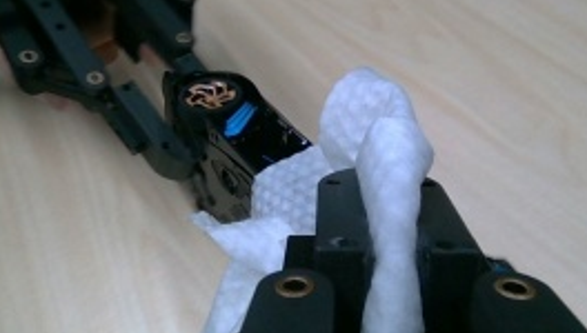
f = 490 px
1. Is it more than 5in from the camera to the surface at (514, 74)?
Yep.
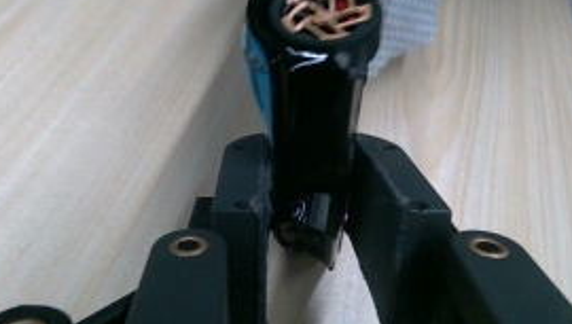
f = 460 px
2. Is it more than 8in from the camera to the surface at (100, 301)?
Nope.
